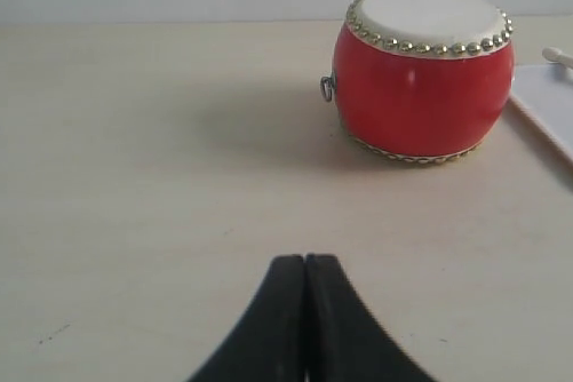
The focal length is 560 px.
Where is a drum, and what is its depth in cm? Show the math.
Location: (419, 85)
Edges: (337, 41), (504, 103)
Span in the image = √((504 − 337)² + (103 − 41)²) = 178 px
True span ≈ 13.3 cm
Depth = focal length × true span / span in the image = 560 × 13.3 / 178 = 41.8 cm
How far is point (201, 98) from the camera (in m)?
0.516
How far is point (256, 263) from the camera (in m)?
0.351
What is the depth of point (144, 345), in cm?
30.3
